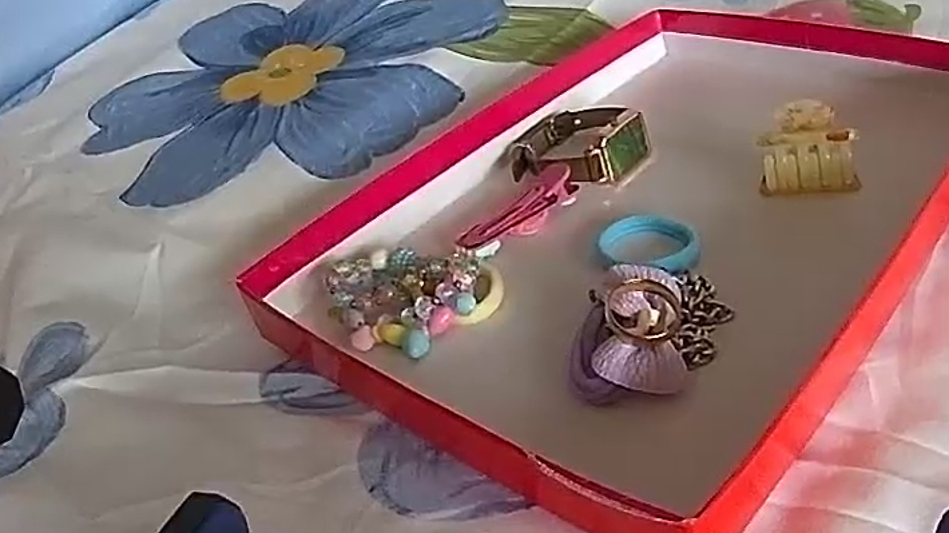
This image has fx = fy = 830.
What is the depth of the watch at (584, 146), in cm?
38.5
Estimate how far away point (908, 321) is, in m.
0.257
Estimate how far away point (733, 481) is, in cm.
18.1
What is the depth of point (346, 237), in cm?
33.7
